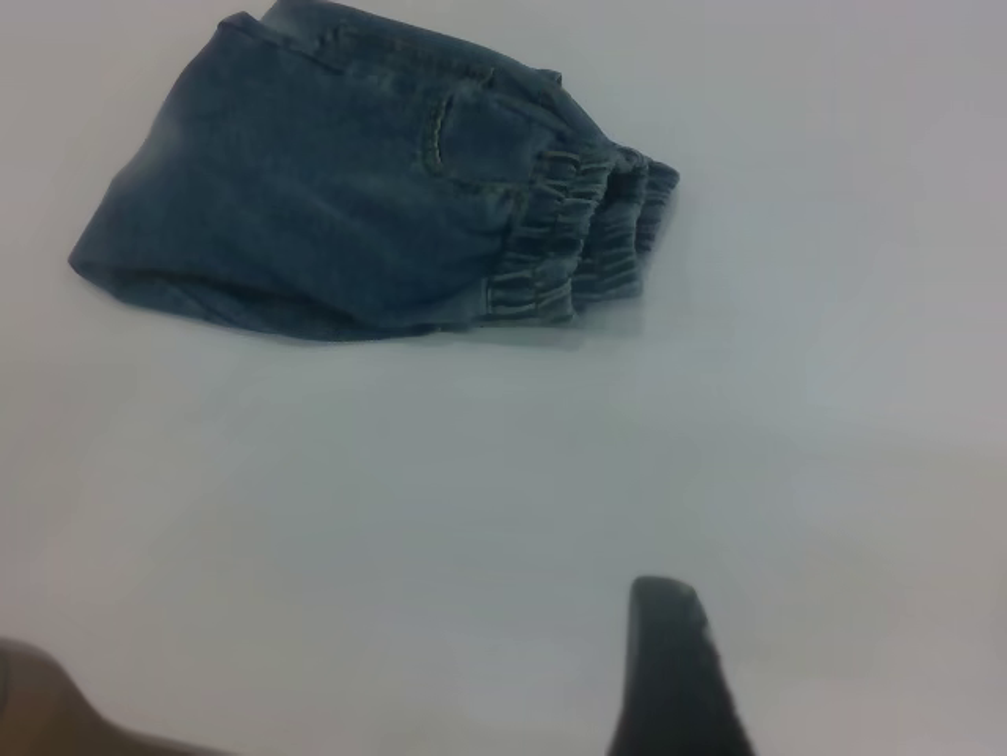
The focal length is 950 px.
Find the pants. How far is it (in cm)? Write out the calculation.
Location: (348, 207)
Endpoints: (151, 129), (642, 272)
Size in pixels = √((642 - 151)² + (272 - 129)²) = 511 px
Actual size ≈ 31.2 cm
Distance from the camera = focal length · actual size / size in pixels = 950 · 31.2 / 511 = 58.0 cm
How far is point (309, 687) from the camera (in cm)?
40.6
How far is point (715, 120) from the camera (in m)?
0.595
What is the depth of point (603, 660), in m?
0.411
